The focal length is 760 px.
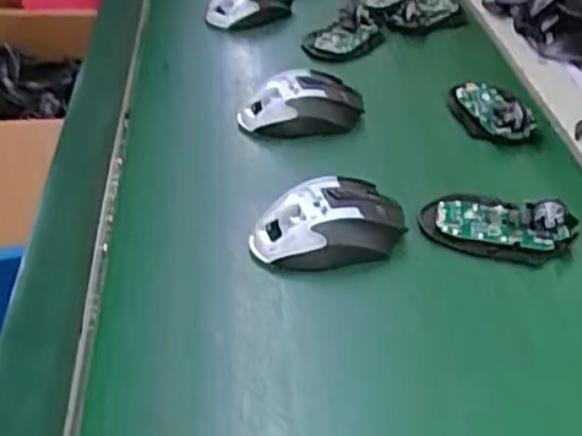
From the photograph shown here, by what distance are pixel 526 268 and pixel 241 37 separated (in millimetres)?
495

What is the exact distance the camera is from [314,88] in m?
0.69

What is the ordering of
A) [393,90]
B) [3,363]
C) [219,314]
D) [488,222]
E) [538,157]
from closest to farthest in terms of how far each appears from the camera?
[3,363]
[219,314]
[488,222]
[538,157]
[393,90]

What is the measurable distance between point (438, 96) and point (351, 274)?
0.931ft

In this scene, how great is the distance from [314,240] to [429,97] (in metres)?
0.27

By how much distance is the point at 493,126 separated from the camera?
690 millimetres

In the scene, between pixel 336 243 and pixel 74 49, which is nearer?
pixel 336 243

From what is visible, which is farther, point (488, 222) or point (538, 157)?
point (538, 157)

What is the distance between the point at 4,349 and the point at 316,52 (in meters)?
0.49

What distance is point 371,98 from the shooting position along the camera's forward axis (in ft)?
2.46

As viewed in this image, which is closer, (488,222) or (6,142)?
(488,222)

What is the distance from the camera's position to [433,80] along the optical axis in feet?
2.51

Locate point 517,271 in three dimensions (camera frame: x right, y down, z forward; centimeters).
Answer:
(16.5, 3.9, 54.3)

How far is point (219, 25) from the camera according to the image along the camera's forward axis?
0.88 meters

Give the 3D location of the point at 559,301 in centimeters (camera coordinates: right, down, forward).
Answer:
(19.2, 6.0, 53.2)

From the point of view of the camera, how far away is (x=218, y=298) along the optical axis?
0.54m

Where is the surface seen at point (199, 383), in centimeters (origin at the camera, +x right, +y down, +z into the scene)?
(-5.7, 10.3, 47.3)

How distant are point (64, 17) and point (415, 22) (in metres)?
0.61

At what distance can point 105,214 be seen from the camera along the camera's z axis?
2.041ft

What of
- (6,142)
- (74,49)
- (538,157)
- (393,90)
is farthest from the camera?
(74,49)

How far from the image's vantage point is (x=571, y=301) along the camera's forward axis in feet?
1.75

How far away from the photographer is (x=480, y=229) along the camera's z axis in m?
0.57

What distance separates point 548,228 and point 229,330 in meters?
0.25
